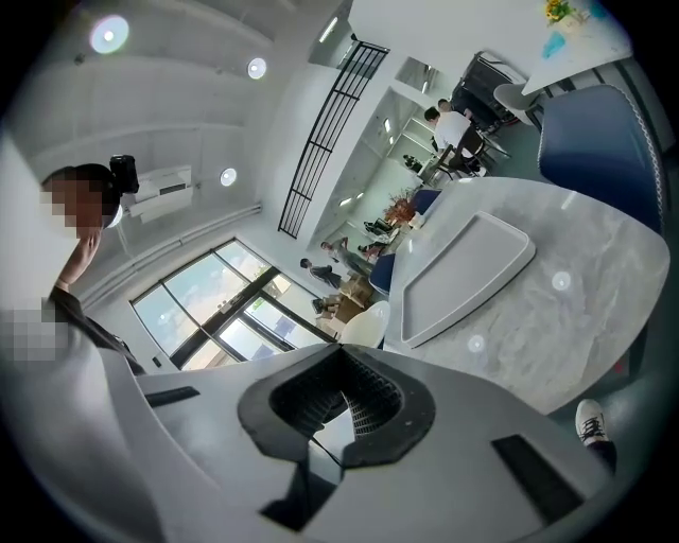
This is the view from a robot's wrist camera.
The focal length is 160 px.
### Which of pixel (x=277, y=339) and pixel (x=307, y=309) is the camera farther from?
pixel (x=307, y=309)

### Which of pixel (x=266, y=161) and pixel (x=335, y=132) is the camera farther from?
pixel (x=266, y=161)

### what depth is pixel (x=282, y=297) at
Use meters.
3.94 m

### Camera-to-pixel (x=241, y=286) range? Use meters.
3.54 m

